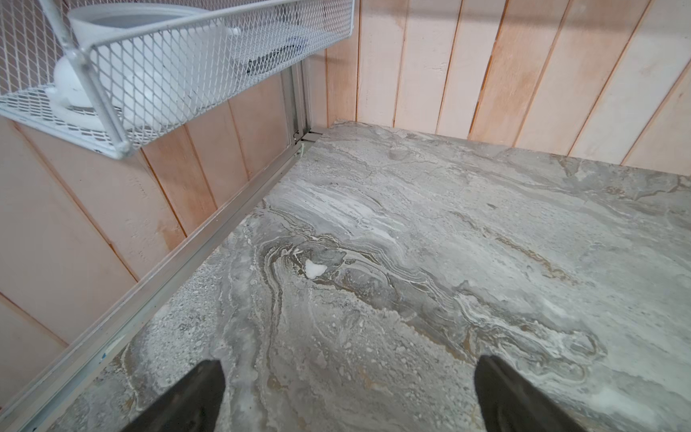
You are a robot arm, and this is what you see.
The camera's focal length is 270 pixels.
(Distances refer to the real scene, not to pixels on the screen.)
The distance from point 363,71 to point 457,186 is 229 millimetres.
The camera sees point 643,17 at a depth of 281 millimetres.
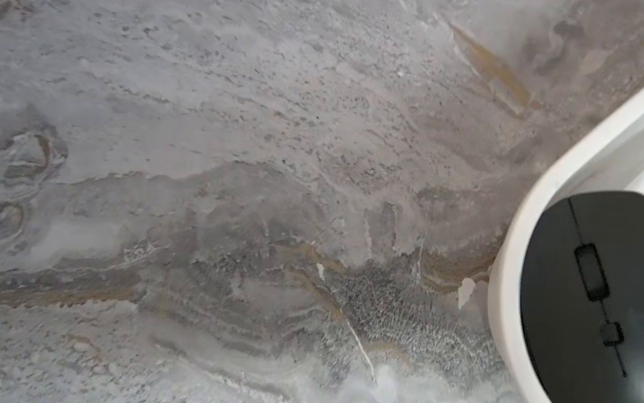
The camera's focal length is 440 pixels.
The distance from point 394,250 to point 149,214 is 97 millimetres.
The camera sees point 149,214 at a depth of 196 millimetres.
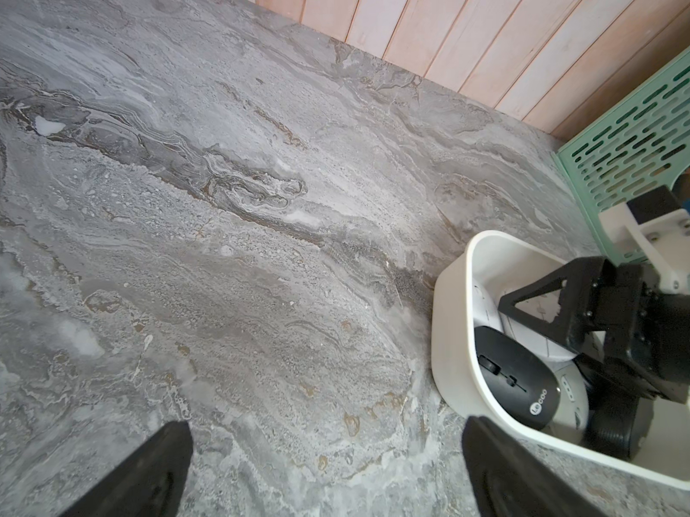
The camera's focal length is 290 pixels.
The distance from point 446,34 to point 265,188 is 369 millimetres.
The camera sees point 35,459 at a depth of 147 millimetres.
